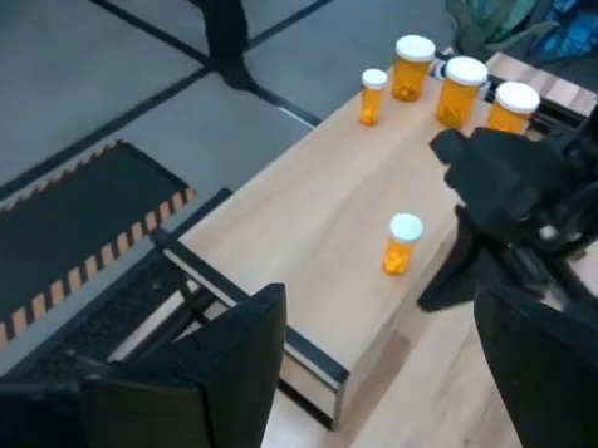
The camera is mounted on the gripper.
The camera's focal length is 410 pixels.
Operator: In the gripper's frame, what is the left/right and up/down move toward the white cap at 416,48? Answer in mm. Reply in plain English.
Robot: In gripper coordinates, pointing the fingers straight at the white cap at 416,48 calls for a shift of 73 mm right and 94 mm up.
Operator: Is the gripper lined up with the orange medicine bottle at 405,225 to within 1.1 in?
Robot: no
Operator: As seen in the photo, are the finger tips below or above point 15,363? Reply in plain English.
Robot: The finger tips appear above point 15,363 in the photo.
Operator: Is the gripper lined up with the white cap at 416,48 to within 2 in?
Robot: no
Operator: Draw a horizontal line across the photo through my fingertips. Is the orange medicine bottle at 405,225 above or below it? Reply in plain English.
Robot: In the photo, the orange medicine bottle at 405,225 is above the fingertips.
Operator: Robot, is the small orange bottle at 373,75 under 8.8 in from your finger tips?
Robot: no
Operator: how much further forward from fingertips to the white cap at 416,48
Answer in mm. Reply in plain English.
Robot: Only counting the approach direction, the white cap at 416,48 is forward of the fingertip plane by 418 mm.
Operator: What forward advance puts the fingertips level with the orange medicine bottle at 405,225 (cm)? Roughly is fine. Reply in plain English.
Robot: The approach-axis offset between the TCP and the orange medicine bottle at 405,225 is 21 cm.
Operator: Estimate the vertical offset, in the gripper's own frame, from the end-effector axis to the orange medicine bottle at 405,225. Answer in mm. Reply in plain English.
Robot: In the end effector's frame, the vertical correction needed to align with the orange medicine bottle at 405,225 is 52 mm down.
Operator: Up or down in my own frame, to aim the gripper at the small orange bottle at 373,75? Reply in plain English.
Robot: In the gripper's own frame, pointing straight at the small orange bottle at 373,75 requires the gripper to move up.
